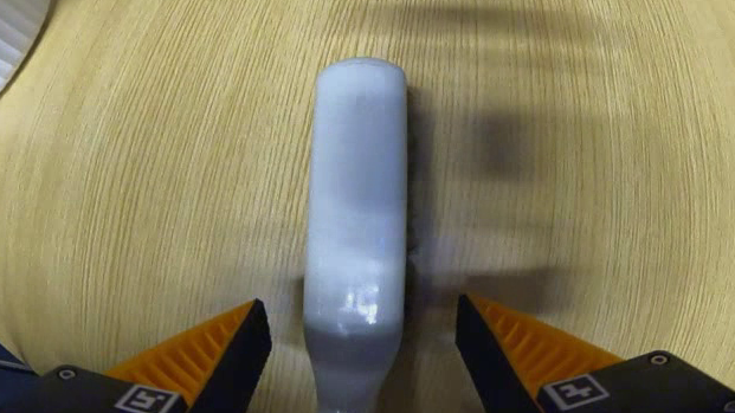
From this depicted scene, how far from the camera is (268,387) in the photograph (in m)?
0.165

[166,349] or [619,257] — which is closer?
[166,349]

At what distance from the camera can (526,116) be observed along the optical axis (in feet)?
0.552

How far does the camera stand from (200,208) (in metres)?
0.178

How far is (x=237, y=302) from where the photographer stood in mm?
172

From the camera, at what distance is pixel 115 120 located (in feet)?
0.623

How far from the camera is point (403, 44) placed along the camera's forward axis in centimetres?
17.8

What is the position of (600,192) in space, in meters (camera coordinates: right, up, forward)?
(0.113, 0.003, 0.161)

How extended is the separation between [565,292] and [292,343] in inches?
5.04

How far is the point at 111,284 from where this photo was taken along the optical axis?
7.02 inches

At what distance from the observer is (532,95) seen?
0.169 metres

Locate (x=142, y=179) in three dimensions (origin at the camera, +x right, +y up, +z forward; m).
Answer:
(-0.123, 0.012, 0.183)

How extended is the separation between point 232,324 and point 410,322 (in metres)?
0.076

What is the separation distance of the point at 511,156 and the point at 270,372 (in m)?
0.162

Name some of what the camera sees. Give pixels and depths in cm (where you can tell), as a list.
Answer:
- desktop [536, 63]: 17.0 cm
- white plastic small broom [356, 217]

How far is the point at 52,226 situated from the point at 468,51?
28.1 centimetres

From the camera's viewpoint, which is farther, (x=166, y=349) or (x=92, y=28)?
(x=92, y=28)
